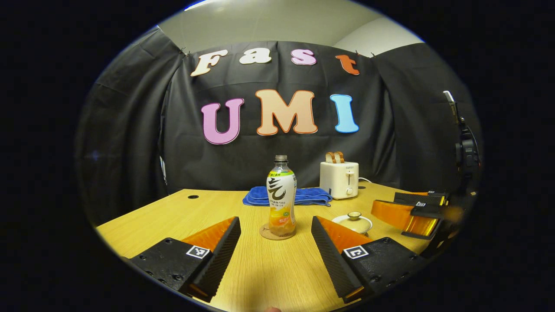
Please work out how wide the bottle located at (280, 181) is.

Approx. 5.3cm.

